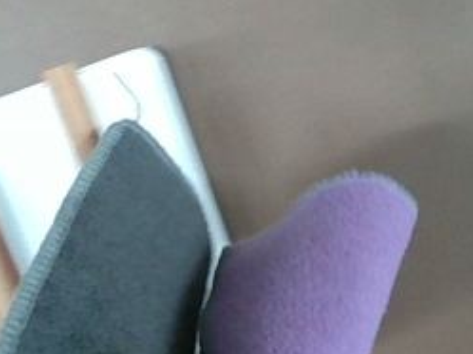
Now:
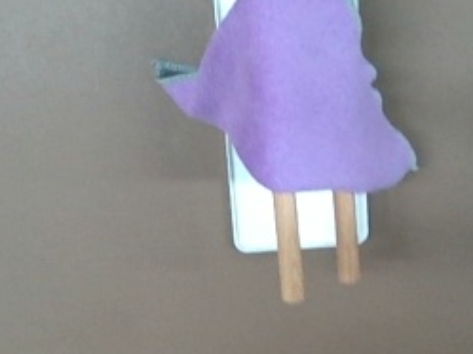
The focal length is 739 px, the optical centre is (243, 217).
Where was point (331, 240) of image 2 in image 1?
out of view
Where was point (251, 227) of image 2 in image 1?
out of view
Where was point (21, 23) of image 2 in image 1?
out of view
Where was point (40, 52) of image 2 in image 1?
out of view
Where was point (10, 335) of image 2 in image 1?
out of view
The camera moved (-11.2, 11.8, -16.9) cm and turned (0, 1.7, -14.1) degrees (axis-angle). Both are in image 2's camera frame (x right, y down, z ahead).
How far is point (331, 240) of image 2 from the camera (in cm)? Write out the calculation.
In image 1: out of view, so can't triangulate
Depth ~ 58.6 cm
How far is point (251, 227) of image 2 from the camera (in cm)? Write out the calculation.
In image 1: out of view, so can't triangulate
Depth ~ 58.3 cm
